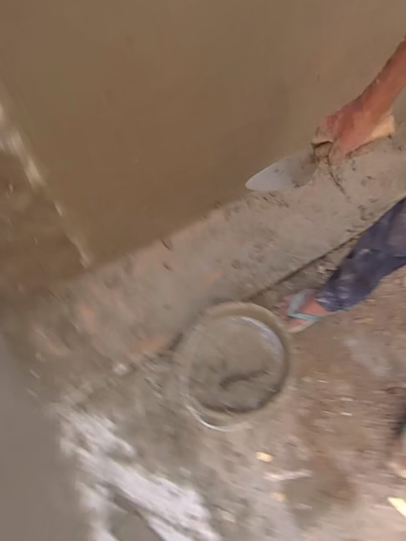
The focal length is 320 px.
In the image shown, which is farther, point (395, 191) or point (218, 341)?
point (395, 191)

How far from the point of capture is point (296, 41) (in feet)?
2.756

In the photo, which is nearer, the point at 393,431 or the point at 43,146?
the point at 43,146

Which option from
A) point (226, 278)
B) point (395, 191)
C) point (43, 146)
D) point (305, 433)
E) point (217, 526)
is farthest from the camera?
point (395, 191)

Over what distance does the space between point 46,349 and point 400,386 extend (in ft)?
3.593

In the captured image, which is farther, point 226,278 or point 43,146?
point 226,278

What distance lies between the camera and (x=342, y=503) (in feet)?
2.845

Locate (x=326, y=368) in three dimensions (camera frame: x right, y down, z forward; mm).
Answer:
(390, 308, 1021)

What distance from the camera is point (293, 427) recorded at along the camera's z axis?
96.6cm

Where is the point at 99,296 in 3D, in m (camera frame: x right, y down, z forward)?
(-0.349, 0.089, 1.097)

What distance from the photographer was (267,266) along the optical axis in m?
1.144

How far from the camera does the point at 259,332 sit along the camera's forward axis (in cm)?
94.6

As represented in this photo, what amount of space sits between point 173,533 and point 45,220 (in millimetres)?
879

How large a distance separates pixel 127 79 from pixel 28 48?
21.6 cm

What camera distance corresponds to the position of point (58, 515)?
84.2 centimetres

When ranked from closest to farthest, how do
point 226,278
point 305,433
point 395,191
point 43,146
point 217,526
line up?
1. point 43,146
2. point 217,526
3. point 305,433
4. point 226,278
5. point 395,191

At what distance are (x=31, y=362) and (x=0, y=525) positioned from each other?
401 mm

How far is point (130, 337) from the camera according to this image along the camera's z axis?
1.035 meters

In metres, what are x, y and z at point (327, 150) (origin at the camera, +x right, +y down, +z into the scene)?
(0.230, -0.222, 0.598)

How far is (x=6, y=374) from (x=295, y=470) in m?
0.887

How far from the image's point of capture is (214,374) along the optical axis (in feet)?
2.927

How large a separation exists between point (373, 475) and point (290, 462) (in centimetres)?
22.2

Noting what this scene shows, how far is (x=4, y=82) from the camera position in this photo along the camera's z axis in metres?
0.563
